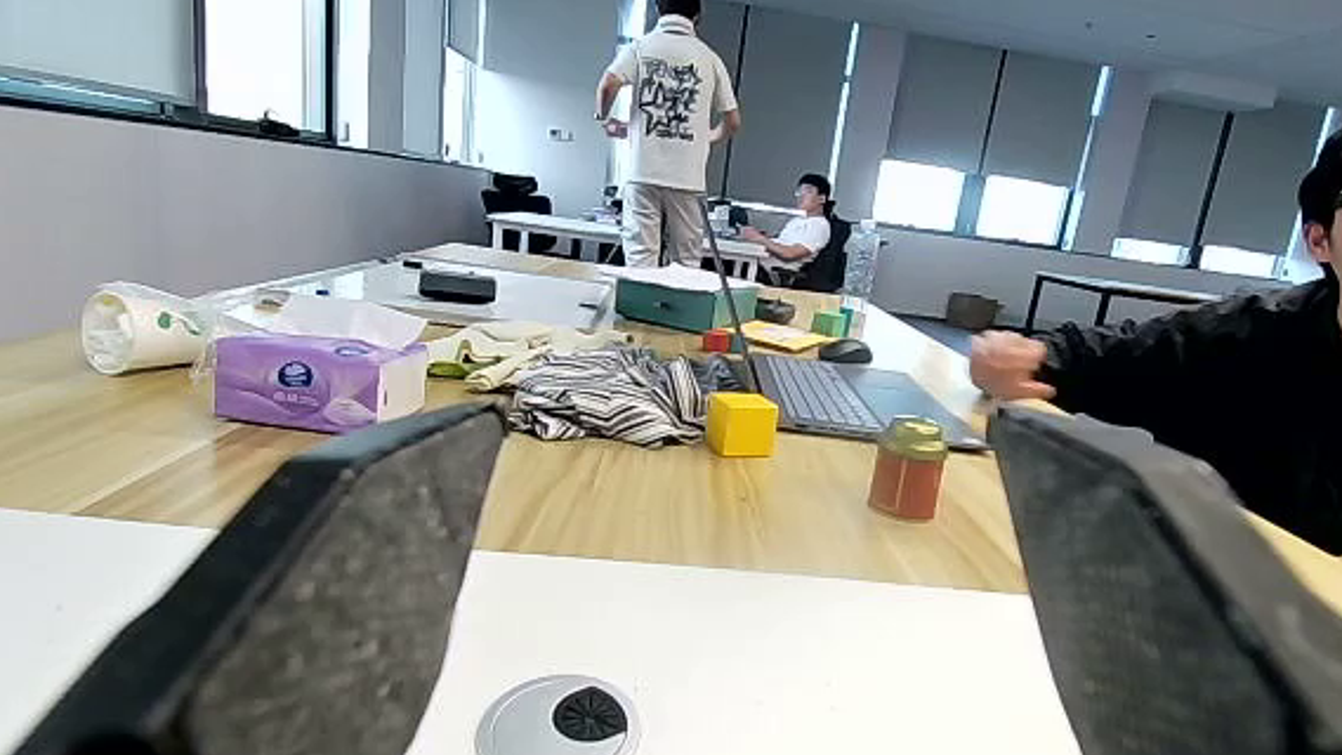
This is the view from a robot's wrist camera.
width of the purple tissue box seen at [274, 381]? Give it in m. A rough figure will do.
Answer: 0.07 meters
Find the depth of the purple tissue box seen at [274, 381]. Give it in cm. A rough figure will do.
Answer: 53 centimeters
